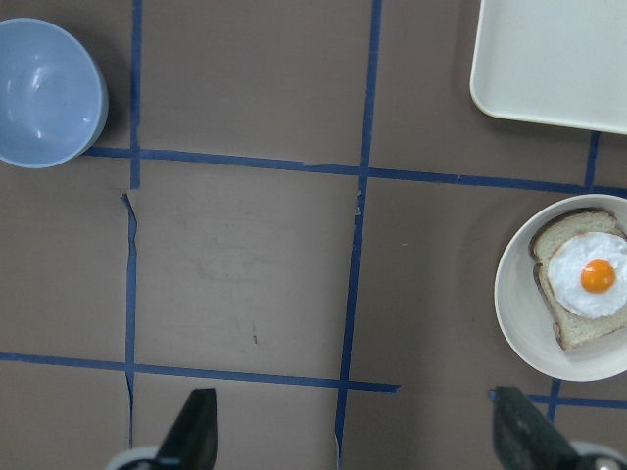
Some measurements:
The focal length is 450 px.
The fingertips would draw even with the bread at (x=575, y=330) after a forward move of 31.9 cm.
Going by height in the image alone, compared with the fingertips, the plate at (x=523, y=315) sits higher.
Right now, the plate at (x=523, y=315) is 38.5 cm from the gripper tips.
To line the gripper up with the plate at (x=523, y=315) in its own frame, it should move 20.9 cm right and 6.1 cm down.
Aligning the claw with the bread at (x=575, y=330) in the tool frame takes 26.6 cm right and 7.8 cm down.
